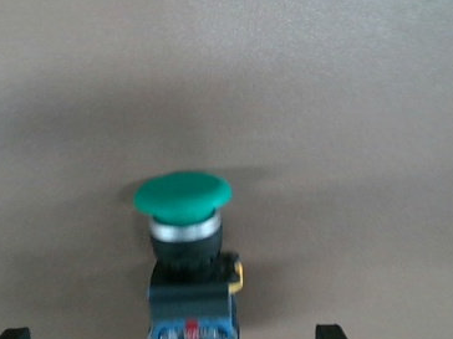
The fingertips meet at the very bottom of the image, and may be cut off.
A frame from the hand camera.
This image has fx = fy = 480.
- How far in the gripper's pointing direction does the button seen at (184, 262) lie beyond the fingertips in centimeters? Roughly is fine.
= 3
